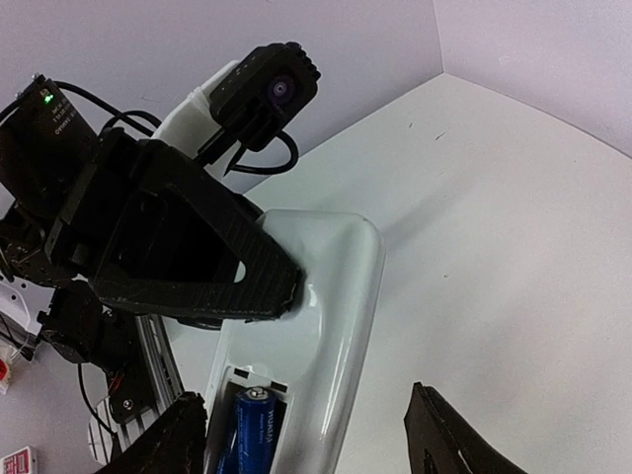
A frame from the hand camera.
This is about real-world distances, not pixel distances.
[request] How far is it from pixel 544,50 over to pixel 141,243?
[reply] 65.3 cm.
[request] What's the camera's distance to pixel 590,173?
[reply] 36.5 cm.
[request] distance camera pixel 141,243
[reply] 12.0 cm.
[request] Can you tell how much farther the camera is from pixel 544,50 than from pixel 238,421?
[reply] 34.4 cm.
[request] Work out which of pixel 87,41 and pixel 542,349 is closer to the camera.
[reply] Pixel 542,349.
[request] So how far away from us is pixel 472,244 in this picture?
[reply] 37.0 cm.
